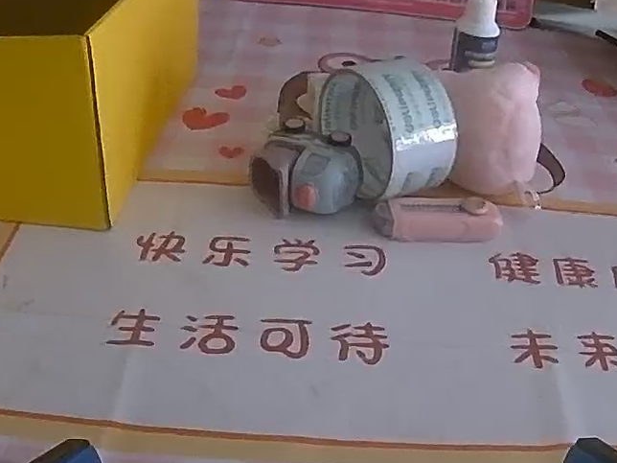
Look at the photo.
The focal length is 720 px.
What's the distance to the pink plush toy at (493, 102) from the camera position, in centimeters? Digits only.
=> 40.6
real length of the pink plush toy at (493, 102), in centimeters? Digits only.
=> 7.8
